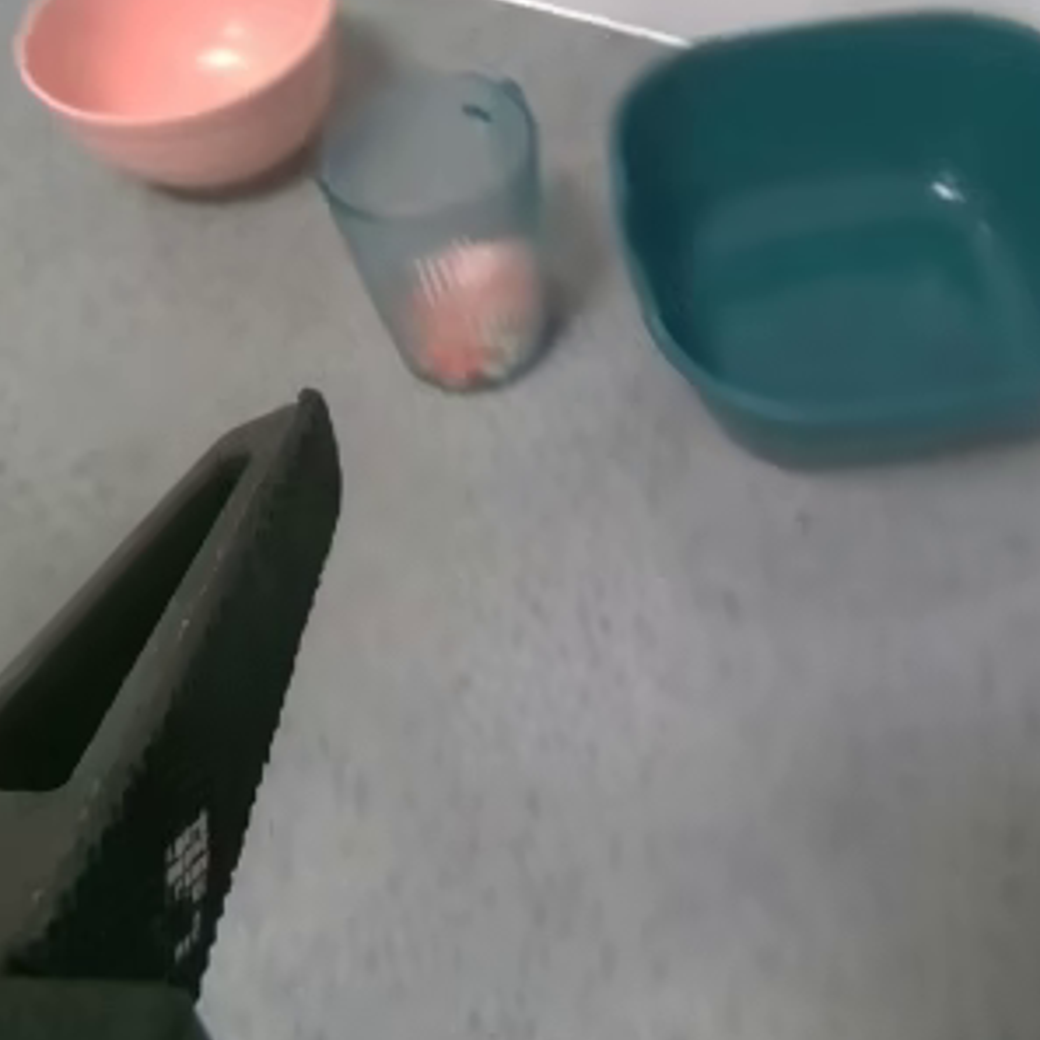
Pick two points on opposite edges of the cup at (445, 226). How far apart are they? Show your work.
True size ~ 7.6 cm
Edges: (340, 232), (540, 221)
Apparent size = sqrt((540 - 340)**2 + (232 - 221)**2) = 200 px
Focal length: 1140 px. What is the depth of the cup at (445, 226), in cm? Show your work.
Distance = focal length * true size / apparent size = 1140 * 7.6 / 200 = 43.3 cm
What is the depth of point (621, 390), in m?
0.503
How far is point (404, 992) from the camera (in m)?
0.371
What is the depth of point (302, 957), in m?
0.378
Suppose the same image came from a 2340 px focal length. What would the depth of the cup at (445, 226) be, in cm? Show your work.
Distance = focal length * true size / apparent size = 2340 * 7.6 / 200 = 88.9 cm
